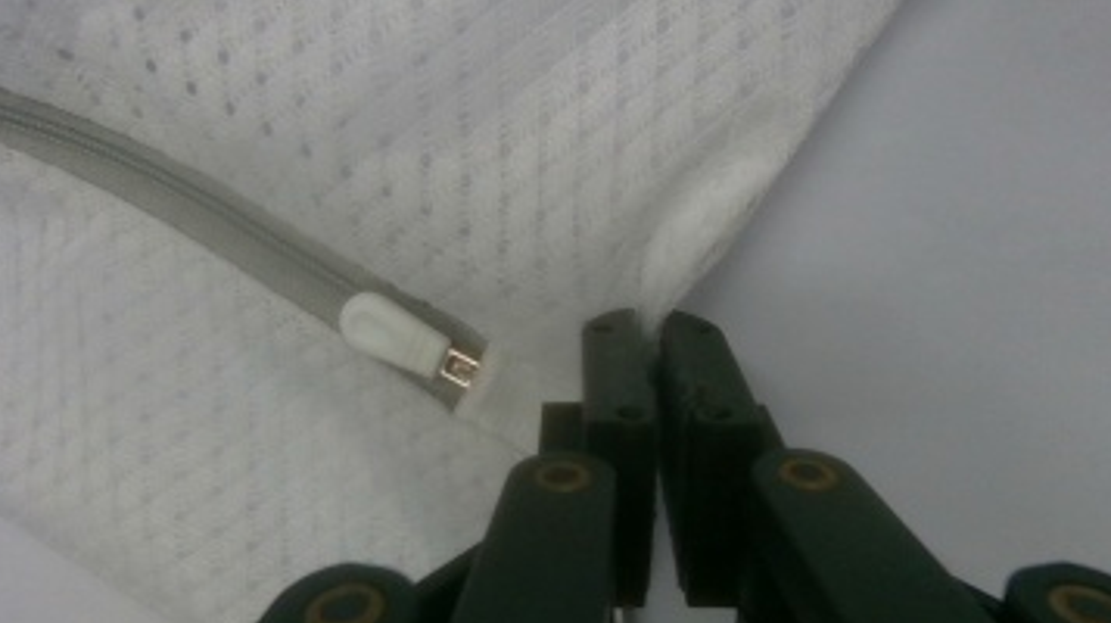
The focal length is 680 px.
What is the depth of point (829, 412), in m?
0.119
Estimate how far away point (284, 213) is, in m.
0.132
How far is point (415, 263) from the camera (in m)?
0.130
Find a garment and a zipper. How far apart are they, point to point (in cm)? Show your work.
Garment: at (508, 116), depth ≈ 12.6 cm
Zipper: at (393, 325), depth ≈ 12.5 cm
Difference across the image ≈ 4.4 cm
Depth difference = 12.6 - 12.5 = 0.1 cm
Total distance = sqrt(difference across the image^2 + depth difference^2) = sqrt(4.4^2 + 0.1^2) = 4.4 cm
